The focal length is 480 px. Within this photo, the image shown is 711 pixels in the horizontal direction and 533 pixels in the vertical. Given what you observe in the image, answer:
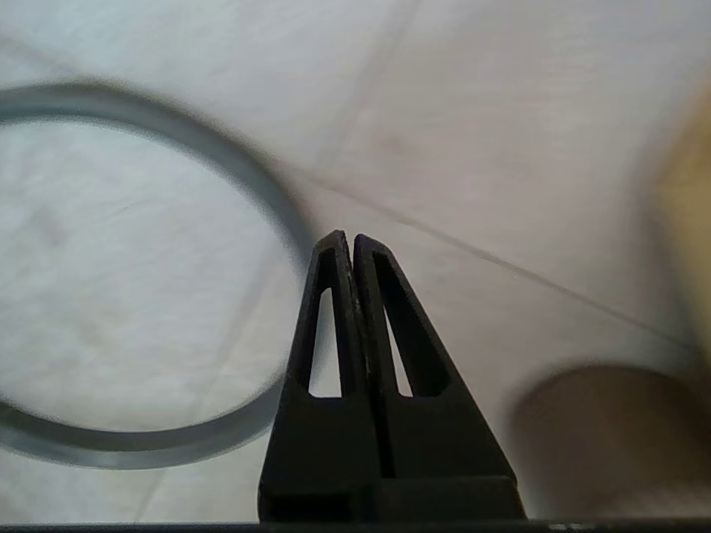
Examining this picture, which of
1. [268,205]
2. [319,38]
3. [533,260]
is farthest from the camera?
[533,260]

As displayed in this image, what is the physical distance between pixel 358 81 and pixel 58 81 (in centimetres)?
13.2

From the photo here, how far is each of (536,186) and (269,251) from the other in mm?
149

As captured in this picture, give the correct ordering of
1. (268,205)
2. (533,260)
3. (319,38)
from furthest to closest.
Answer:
(533,260) > (268,205) > (319,38)

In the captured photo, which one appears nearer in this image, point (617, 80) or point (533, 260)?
point (617, 80)

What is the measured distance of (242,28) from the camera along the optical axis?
199mm

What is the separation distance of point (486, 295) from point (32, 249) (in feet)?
0.862

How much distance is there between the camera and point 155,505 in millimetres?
372

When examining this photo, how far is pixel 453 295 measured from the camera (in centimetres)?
30.2

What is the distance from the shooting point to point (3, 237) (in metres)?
0.231

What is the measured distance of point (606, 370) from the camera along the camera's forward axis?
0.323m

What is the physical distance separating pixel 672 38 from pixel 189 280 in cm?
26.5

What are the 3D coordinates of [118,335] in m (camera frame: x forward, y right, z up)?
(0.277, -0.144, -0.042)

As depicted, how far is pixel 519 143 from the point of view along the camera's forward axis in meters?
0.249

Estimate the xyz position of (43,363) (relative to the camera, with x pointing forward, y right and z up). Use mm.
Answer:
(280, -194, -61)

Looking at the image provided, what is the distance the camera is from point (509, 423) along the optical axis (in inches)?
13.67

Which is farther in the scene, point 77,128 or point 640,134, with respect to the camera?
point 640,134

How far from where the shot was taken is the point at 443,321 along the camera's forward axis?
31.4cm

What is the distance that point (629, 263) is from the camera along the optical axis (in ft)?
1.012

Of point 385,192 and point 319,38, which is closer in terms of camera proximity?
point 319,38

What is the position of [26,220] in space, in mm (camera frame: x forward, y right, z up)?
(229, -168, 23)

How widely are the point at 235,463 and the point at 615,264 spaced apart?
0.298m

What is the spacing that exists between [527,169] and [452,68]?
0.235 ft
